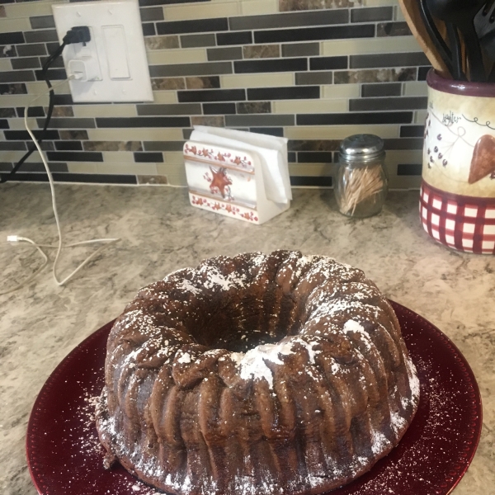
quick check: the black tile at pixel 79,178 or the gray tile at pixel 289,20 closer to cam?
The gray tile
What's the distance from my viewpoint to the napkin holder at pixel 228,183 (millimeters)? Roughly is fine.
1009 millimetres
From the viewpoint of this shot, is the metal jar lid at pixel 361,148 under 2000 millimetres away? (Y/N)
Y
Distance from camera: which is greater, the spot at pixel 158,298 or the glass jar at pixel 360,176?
The glass jar at pixel 360,176
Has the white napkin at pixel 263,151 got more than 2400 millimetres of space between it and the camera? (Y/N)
N
